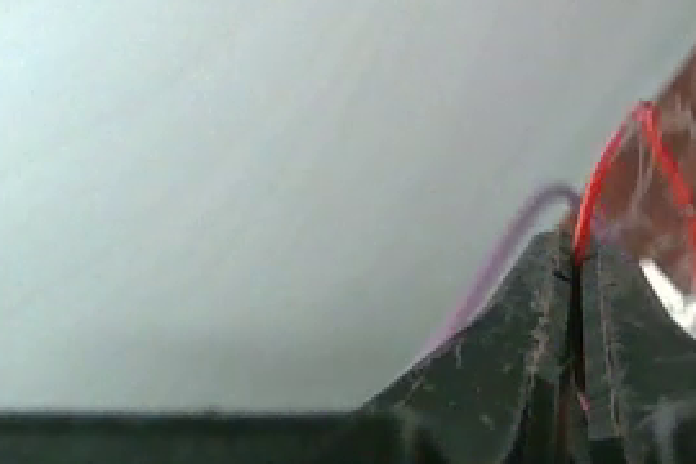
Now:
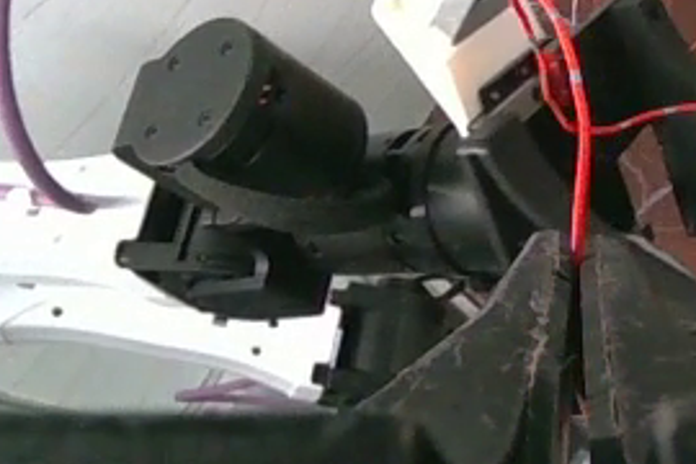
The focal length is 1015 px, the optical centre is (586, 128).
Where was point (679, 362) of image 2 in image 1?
on the gripper
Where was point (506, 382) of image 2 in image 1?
on the gripper
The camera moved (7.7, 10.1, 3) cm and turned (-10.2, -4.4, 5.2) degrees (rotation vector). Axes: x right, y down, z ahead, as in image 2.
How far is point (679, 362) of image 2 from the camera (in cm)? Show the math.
In image 1: it moves with the camera, so can't triangulate
Estimated depth ≈ 9.2 cm
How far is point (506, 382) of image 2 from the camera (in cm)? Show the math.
In image 1: it moves with the camera, so can't triangulate
Estimated depth ≈ 8.7 cm
